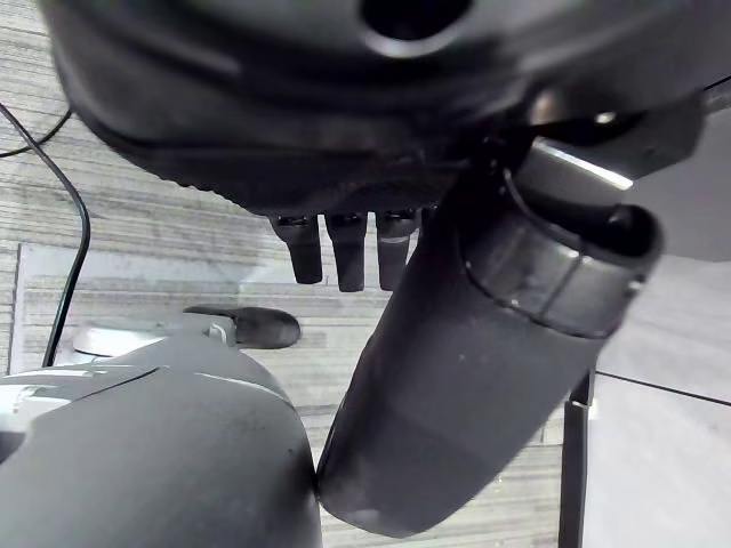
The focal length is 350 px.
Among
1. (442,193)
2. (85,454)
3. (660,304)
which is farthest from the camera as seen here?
(660,304)

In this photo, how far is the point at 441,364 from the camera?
0.064 meters

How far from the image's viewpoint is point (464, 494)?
84 mm

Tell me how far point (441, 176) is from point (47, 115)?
700 millimetres

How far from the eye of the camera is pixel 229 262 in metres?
0.568

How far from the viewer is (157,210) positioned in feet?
1.768

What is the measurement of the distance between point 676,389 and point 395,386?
0.729 metres

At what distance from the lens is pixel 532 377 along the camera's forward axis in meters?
0.060

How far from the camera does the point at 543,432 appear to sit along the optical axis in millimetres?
796

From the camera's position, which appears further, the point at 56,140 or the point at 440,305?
the point at 56,140

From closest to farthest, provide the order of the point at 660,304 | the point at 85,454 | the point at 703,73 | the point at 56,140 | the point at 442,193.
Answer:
the point at 703,73 → the point at 442,193 → the point at 85,454 → the point at 56,140 → the point at 660,304

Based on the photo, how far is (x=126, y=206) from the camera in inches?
20.81

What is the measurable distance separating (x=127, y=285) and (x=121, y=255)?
0.048 metres

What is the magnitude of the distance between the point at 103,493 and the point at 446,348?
4.14 inches

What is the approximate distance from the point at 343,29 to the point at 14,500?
0.134m

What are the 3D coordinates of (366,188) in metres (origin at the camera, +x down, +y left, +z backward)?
(-0.026, 0.004, -0.090)

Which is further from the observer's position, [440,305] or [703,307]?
[703,307]

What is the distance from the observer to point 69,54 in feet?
0.148

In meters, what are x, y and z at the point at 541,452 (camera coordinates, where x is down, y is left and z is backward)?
(0.378, -0.364, -0.795)

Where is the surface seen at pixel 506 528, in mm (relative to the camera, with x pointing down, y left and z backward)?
(534, -274, -772)

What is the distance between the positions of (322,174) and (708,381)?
0.726 meters

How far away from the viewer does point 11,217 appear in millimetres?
494

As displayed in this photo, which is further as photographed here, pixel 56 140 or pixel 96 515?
pixel 56 140
